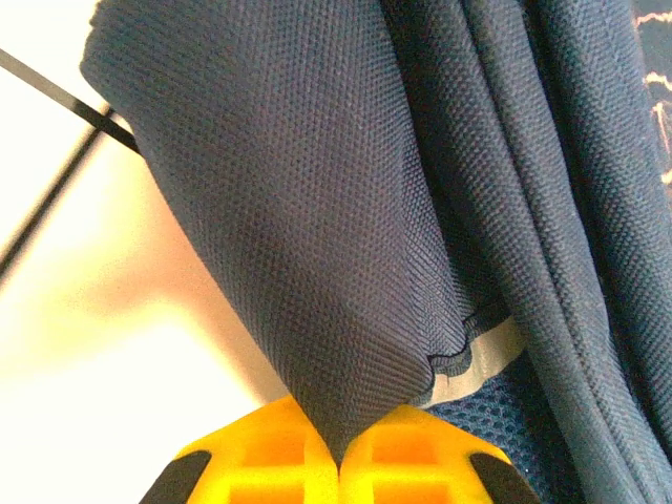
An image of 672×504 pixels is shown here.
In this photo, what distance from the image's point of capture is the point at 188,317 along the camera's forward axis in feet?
0.396

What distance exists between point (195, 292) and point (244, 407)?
1.56 inches

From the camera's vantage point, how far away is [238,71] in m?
0.068

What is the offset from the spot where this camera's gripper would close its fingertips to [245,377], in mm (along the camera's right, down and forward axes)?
(-29, 4, 37)

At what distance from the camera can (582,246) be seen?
93 mm

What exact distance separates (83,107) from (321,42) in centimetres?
7.1

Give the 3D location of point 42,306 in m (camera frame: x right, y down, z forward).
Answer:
(-0.071, 0.013, 0.100)

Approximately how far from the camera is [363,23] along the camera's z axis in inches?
3.01

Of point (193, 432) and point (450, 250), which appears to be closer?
point (450, 250)

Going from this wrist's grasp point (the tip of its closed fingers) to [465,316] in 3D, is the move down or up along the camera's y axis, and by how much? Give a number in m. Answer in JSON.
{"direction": "up", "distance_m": 0.019}

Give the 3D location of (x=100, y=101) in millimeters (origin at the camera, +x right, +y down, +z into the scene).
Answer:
(-62, -40, 109)

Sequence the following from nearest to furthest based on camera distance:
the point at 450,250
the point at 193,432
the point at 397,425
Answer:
the point at 397,425 → the point at 450,250 → the point at 193,432

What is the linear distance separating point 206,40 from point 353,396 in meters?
0.066

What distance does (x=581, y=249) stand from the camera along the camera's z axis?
9.3 cm

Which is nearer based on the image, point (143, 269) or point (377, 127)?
point (377, 127)

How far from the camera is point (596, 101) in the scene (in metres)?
0.087

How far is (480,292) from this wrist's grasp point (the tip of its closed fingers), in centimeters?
4.2

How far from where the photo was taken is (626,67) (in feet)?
0.286

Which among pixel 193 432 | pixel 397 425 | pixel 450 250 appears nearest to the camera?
pixel 397 425

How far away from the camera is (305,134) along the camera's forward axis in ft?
0.238

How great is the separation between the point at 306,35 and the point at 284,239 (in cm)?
3.6

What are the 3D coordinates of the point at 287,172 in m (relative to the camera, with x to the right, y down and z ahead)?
(-0.008, -0.014, 0.071)

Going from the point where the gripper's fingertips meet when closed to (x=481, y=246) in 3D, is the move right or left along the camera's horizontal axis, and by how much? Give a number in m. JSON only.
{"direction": "right", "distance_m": 0.031}

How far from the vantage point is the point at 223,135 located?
0.070m

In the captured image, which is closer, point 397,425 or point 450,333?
point 397,425

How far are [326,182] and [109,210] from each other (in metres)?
0.068

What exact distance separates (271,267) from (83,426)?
7.5 cm
